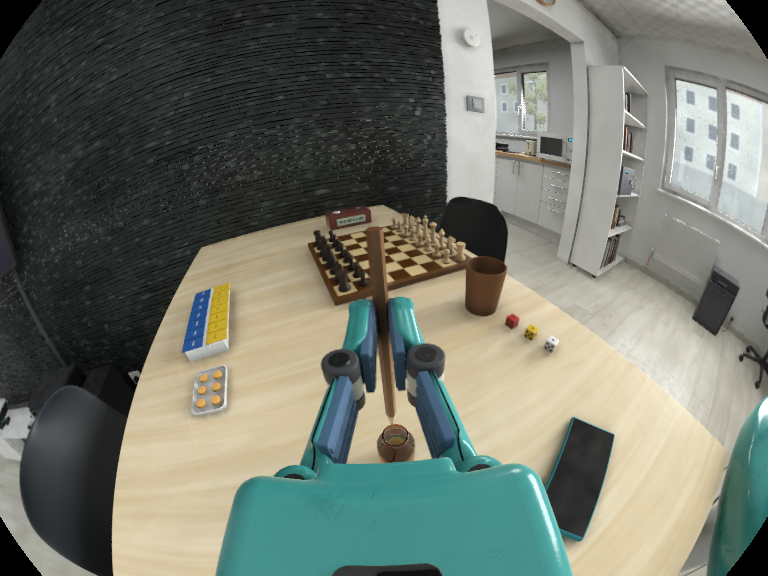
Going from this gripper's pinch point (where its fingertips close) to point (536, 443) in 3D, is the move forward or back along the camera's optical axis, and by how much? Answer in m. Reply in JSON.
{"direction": "forward", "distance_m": 0.105}

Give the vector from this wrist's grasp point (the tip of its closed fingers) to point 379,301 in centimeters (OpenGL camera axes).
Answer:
(-0.2, 1.6, 0.0)

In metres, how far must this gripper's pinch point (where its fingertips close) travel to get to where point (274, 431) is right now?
0.252

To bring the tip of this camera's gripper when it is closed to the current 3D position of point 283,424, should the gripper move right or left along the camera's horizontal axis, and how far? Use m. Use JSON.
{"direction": "left", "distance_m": 0.125}

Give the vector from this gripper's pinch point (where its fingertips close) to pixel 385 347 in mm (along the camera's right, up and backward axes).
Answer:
(1, -11, -15)

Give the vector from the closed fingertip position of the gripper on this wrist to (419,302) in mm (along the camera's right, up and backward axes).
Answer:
(67, -4, -366)

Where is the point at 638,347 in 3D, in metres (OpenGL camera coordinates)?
(1.666, -0.390, -1.171)

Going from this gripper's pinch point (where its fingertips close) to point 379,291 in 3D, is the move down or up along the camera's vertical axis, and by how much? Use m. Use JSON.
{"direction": "up", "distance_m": 0.021}

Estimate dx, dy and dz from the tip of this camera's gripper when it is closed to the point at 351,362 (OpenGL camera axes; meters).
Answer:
(-0.012, -0.005, 0.037)

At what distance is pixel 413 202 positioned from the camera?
1225mm

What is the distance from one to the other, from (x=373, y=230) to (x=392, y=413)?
13.6 centimetres

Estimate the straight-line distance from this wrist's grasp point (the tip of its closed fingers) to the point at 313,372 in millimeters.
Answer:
272

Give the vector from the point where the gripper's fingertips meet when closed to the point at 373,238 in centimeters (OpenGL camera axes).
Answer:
(-0.4, 4.5, 1.7)

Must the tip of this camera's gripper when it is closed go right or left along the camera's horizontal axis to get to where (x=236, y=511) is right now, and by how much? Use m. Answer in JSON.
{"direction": "left", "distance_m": 0.030}

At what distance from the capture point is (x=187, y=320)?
48.7 cm

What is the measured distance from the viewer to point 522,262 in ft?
7.322

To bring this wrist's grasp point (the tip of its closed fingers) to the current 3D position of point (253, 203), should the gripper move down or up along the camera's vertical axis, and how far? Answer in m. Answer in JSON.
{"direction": "up", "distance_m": 0.360}

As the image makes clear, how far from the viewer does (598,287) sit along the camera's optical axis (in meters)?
1.791
